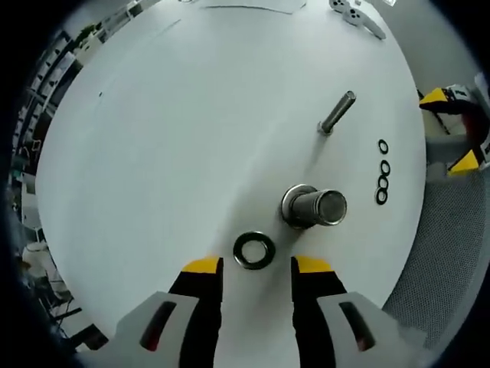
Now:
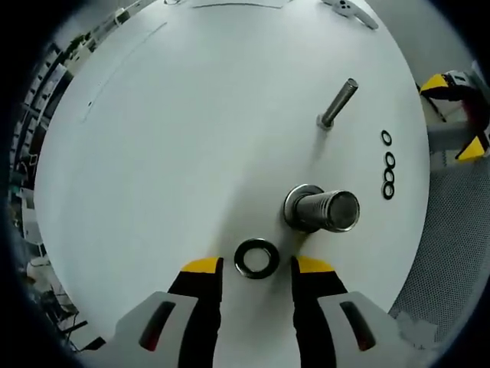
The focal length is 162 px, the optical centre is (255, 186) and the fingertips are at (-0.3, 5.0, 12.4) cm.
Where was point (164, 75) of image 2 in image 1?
[174, 73]
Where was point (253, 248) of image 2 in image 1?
[251, 240]
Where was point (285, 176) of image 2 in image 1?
[284, 177]
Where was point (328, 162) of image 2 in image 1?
[326, 166]
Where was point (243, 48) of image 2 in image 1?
[252, 53]
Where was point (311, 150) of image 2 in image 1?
[310, 154]
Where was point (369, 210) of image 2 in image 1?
[361, 212]
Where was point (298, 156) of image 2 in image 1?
[297, 159]
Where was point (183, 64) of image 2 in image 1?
[193, 63]
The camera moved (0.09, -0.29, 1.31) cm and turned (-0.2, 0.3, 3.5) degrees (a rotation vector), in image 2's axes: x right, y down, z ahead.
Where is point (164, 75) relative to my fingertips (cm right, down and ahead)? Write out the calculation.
Match in image 1: (174, 73)
Lens distortion: too large to triangulate
Estimated depth ≈ 15.5 cm
Right of the camera ≈ -12.3 cm
Down from the camera ≈ -15.0 cm
From the fingertips = (right, down, depth) - fingertips = (-12.3, -15.0, 15.5) - (-0.3, 5.0, 12.4) = (-12.0, -20.0, 3.1) cm
Between the fingers? no
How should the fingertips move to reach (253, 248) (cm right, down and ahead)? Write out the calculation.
Match in image 1: (251, 240)
Lens distortion: small
With the camera's turn undone = (251, 240) rotated by (0.2, -0.3, -3.5) degrees = (253, 240)
Parallax in y = 240 - 248 = -8 px, too small to triangulate
Estimated depth ≈ 12.6 cm
Right of the camera ≈ -0.1 cm
Down from the camera ≈ 5.1 cm
From the fingertips = (right, down, depth) - fingertips = (-0.1, 5.1, 12.6) - (-0.3, 5.0, 12.4) = (0.2, 0.1, 0.2) cm
Between the fingers? yes
